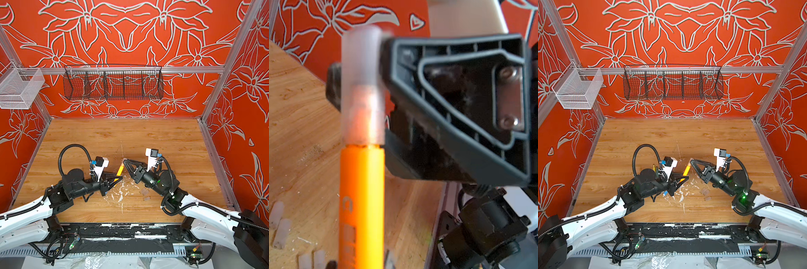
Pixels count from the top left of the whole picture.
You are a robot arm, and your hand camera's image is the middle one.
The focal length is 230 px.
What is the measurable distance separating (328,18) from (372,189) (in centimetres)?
73.4

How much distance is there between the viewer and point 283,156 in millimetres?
384

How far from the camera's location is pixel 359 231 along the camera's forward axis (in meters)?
0.07

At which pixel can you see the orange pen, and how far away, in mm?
(362,209), 69 mm

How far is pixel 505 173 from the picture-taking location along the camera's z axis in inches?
4.19

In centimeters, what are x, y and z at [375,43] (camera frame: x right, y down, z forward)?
(-0.9, -2.7, 7.4)

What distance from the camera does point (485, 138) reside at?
10.0 centimetres

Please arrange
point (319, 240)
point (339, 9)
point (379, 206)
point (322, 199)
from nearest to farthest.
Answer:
point (379, 206)
point (319, 240)
point (322, 199)
point (339, 9)

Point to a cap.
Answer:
(363, 91)

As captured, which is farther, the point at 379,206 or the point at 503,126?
the point at 503,126

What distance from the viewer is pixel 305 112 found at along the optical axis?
1.678 ft

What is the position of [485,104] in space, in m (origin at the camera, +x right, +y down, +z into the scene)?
(0.036, -0.013, 0.117)

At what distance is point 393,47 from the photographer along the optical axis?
0.07 metres

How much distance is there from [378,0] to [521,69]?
616 mm

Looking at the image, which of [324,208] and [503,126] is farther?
[324,208]

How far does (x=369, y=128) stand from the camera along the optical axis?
0.07m

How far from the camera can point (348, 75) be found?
7.2 cm

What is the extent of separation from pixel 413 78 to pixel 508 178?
0.06 meters

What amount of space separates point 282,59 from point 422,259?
592 mm
